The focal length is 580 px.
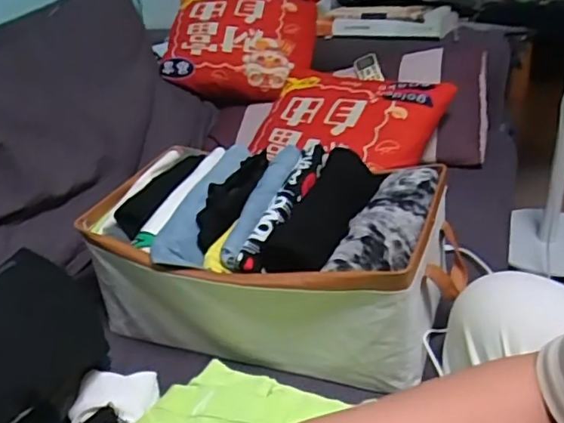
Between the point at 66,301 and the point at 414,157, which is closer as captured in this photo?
the point at 66,301

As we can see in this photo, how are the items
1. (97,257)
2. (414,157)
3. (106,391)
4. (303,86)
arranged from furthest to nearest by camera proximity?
(303,86), (414,157), (97,257), (106,391)

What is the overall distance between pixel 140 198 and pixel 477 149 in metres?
0.640

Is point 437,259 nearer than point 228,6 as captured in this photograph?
Yes

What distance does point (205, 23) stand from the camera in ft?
4.281

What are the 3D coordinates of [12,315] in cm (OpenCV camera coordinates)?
(-32.8, 12.6, 68.8)

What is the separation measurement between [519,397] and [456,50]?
3.374 ft

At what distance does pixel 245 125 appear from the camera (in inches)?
54.03

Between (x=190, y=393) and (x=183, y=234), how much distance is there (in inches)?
8.14

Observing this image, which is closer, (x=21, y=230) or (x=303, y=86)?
(x=21, y=230)

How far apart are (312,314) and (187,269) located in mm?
163

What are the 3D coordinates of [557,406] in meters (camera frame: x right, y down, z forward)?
(0.183, 0.129, 0.390)

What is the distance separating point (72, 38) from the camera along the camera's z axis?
115.9cm

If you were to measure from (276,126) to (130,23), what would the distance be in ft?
1.542

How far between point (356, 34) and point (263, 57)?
0.895 ft

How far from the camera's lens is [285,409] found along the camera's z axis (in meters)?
0.704

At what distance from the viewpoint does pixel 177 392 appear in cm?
73.3

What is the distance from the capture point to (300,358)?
0.748 metres

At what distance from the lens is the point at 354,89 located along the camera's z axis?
113.4cm

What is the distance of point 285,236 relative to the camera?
0.738m

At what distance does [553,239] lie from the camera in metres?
1.574

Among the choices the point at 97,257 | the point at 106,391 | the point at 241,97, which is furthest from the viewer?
the point at 241,97

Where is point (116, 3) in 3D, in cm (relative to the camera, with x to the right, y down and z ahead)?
(-36.5, -46.0, 125.8)
